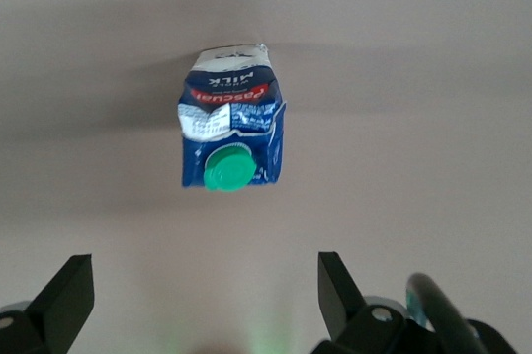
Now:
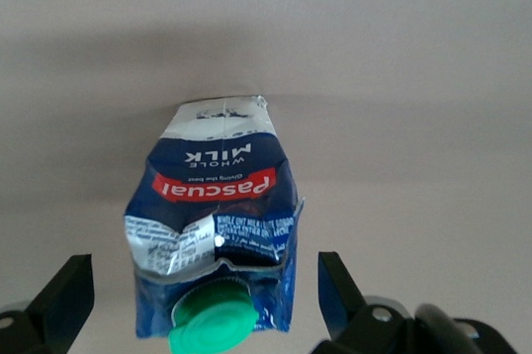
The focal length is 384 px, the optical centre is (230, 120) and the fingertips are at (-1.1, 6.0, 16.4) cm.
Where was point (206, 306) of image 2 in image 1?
[226, 156]
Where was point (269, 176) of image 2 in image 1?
[264, 88]
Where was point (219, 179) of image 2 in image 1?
[231, 92]
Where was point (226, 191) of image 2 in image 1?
[237, 97]
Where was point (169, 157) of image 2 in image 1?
[198, 81]
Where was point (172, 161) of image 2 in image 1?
[201, 83]
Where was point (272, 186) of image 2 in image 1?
[265, 93]
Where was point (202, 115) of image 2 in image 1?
[218, 56]
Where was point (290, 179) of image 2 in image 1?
[276, 88]
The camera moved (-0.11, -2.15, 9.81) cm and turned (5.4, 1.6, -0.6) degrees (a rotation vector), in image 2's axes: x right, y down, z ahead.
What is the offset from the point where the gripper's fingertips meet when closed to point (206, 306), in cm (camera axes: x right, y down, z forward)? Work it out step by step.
In image 1: (226, 156)
Lens distortion: small
Without the rotation = (226, 156) rotated by (-5.4, -1.6, 0.6) degrees = (215, 193)
Disparity in y = 193 - 306 = -113 px
Pixels from centre = 193 - 120 = 73 px
Depth = (focal length * move down - pixels from centre * move ahead) / disparity = (384 * (-2.15) - 73 * 9.81) / (-113) = (-825.6 - 716.13) / (-113) = -1541.73 / (-113) = 13.6 cm
Right of the camera = (x - centre x) * depth / focal length = (206 - 230) * 13.6 / 384 = -0.8 cm
Down from the camera = (y - centre y) * depth / focal length = (306 - 120) * 13.6 / 384 = 6.6 cm
Offset = (right, down, depth) - fingertips = (-0.8, 6.6, 13.6) - (-1.1, 6.0, 16.4) = (0.3, 0.6, -2.8) cm
If I closed now, would that point be between the fingertips? maybe
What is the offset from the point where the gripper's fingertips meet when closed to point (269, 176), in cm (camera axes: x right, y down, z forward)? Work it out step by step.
In image 1: (264, 88)
Lens distortion: small
Without the rotation = (264, 88) rotated by (-5.4, -1.6, 0.6) degrees = (253, 125)
Disparity in y = 125 - 176 = -51 px
Pixels from centre = 125 - 120 = 5 px
Depth = (focal length * move down - pixels from centre * move ahead) / disparity = (384 * (-2.15) - 5 * 9.81) / (-51) = (-825.6 - 49.05) / (-51) = -874.65 / (-51) = 17.1 cm
Right of the camera = (x - centre x) * depth / focal length = (269 - 230) * 17.1 / 384 = 1.7 cm
Down from the camera = (y - centre y) * depth / focal length = (176 - 120) * 17.1 / 384 = 2.5 cm
Offset = (right, down, depth) - fingertips = (1.7, 2.5, 17.1) - (-1.1, 6.0, 16.4) = (2.8, -3.5, 0.7) cm
If I closed now, would that point be between the fingertips? no
